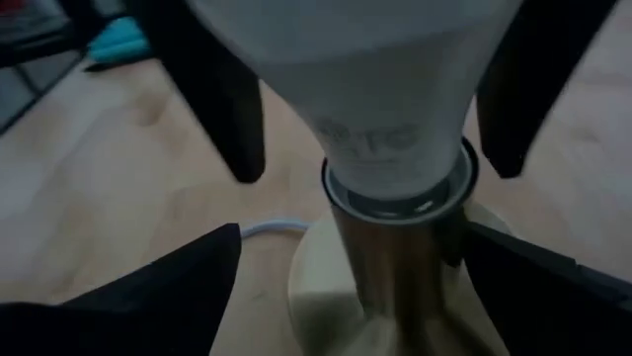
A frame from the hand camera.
**Question:** Say whether the metal socket at x=390, y=258 is less than 5 cm from the pincer tips.
A: No B: Yes
**Answer:** B

